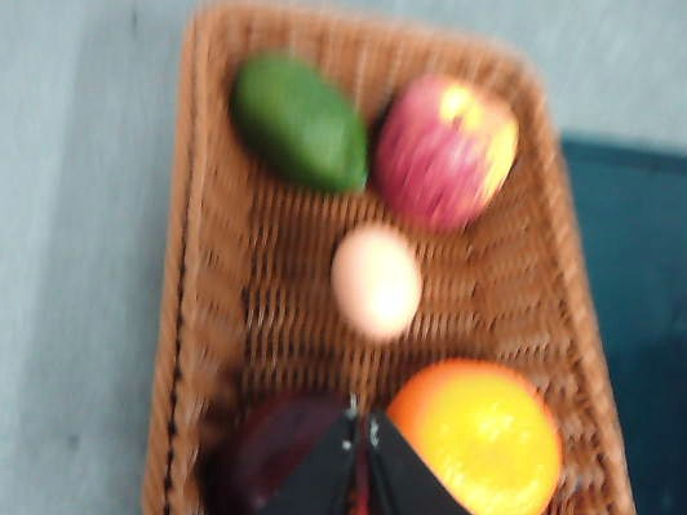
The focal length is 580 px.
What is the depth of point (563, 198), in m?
0.314
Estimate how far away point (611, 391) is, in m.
0.346
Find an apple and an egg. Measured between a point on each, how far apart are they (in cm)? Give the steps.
Apple: pixel (446, 151), depth ≈ 28.2 cm
Egg: pixel (377, 280), depth ≈ 28.1 cm
Gap in the image plane ≈ 7.0 cm
Depth gap = 28.2 − 28.1 = 0.1 cm
Total distance = √(gap in the image plane² + depth gap²) = √(7.0² + 0.1²) = 7.0 cm
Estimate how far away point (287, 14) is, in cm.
30.8
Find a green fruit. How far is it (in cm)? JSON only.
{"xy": [297, 120], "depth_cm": 28.7}
